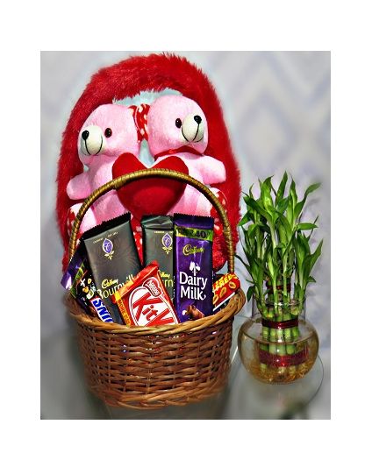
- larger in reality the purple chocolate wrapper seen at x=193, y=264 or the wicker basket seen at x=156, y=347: The wicker basket
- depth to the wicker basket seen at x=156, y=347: 40 inches
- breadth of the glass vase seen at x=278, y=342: 5 inches
